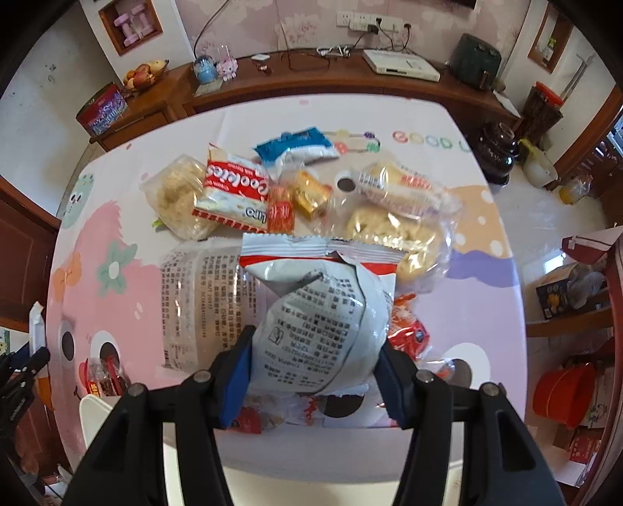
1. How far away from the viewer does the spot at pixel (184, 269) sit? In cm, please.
~15.0 cm
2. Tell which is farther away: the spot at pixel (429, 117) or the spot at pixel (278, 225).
the spot at pixel (429, 117)
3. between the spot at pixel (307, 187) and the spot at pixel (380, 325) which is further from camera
the spot at pixel (307, 187)
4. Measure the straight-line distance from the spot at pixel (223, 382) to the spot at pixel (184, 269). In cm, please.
~10.5 cm
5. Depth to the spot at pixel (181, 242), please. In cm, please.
~20.9 cm
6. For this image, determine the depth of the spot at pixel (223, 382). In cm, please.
~7.1 cm
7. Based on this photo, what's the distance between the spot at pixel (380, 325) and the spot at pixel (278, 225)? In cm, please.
~11.9 cm
